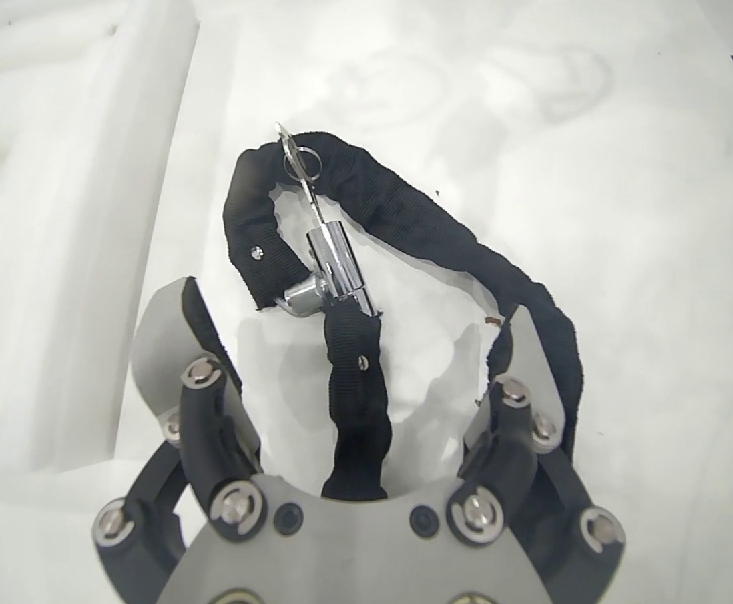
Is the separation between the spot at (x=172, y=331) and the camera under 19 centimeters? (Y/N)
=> Y
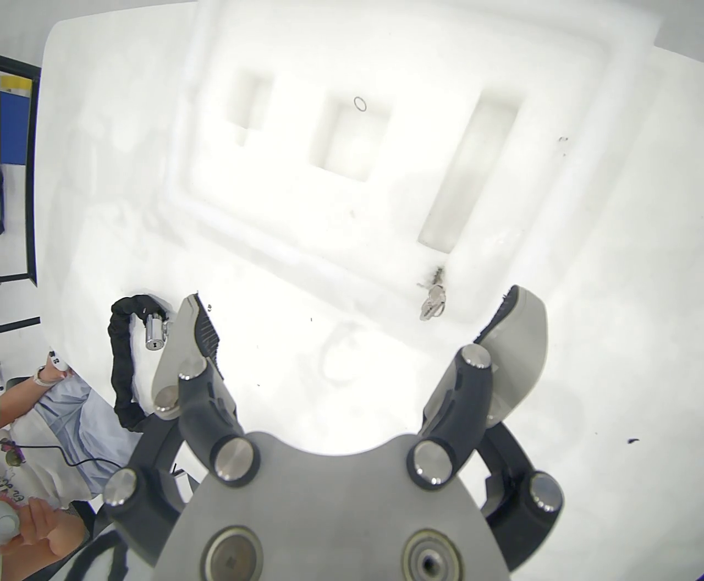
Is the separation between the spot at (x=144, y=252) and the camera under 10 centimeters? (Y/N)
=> N
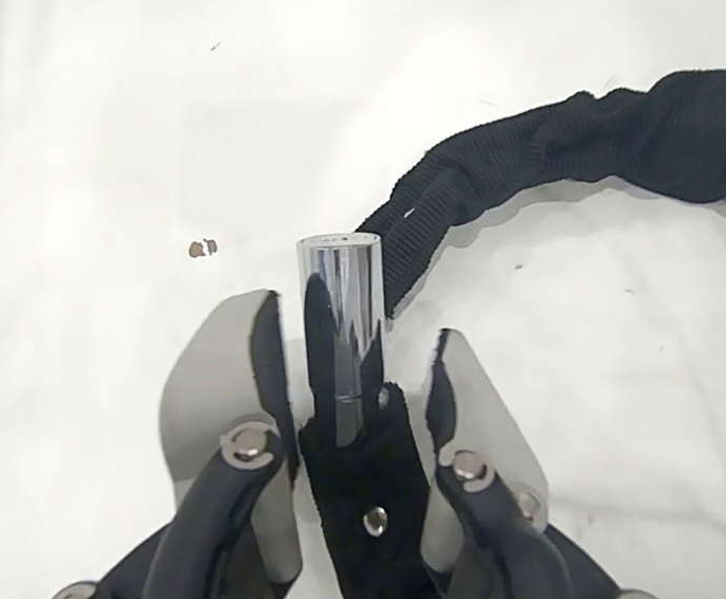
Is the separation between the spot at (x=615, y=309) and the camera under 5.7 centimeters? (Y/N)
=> N
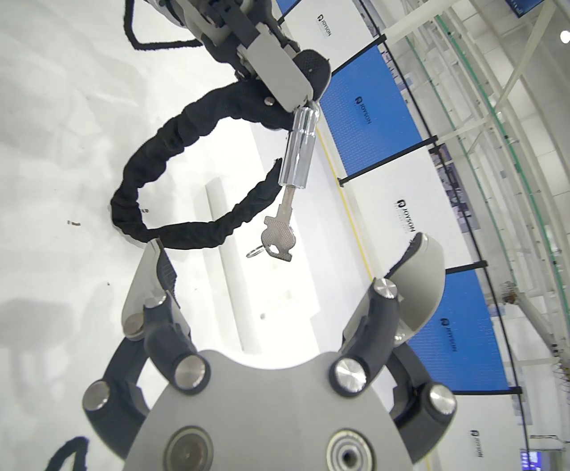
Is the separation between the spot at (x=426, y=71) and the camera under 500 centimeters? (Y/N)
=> Y
